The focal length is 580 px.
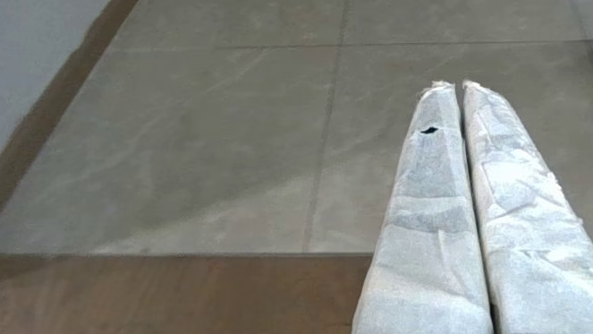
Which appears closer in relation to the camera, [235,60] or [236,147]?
[236,147]

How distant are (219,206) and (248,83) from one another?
367mm

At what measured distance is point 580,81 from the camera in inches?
48.38

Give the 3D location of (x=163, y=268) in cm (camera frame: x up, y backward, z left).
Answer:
(-17.4, -108.0, 22.4)

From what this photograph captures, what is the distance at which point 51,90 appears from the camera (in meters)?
1.396

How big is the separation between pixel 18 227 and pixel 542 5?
1.304 meters

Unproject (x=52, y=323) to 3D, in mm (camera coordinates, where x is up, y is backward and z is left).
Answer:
(-252, -1047, 386)

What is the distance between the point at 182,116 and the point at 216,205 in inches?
11.31

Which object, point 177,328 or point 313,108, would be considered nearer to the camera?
point 177,328

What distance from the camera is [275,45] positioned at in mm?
1493

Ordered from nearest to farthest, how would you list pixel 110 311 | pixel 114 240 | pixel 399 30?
pixel 110 311
pixel 114 240
pixel 399 30

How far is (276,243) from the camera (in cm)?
107.2

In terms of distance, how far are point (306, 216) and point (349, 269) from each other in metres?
0.144

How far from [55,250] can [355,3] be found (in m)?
0.940

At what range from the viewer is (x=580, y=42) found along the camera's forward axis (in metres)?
1.323

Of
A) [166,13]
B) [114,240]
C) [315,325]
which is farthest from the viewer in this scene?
[166,13]

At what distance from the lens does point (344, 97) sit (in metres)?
1.316

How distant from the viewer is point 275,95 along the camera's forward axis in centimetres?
135.7

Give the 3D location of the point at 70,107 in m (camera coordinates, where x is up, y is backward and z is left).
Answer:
(0.139, -1.441, 0.506)

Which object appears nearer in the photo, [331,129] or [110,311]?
[110,311]

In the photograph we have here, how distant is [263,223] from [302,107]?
32.5cm

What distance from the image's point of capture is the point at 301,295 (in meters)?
0.991

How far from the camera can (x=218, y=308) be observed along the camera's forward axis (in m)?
1.003
